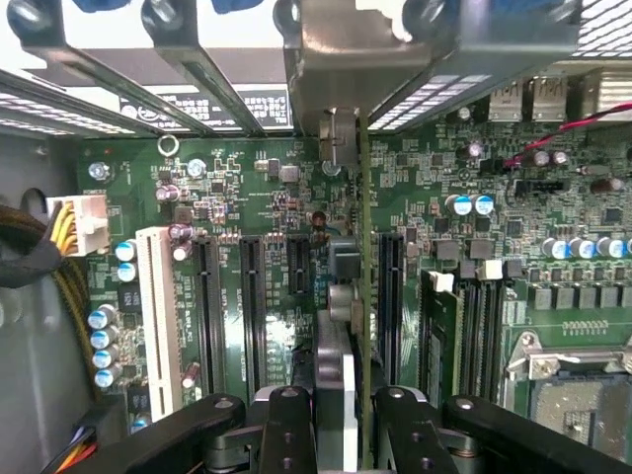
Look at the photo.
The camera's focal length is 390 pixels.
> Need to know the nearer one: the upright gpu near (363,296) or the spot at (184,445).
A: the upright gpu near (363,296)
B: the spot at (184,445)
B
> The spot at (156,77) — depth?
A: 262 mm
B: 176 mm
C: 80 mm
D: 119 mm
C
> How much farther off is the spot at (417,260) than the spot at (542,444)?
A: 95 mm
B: 207 mm
A
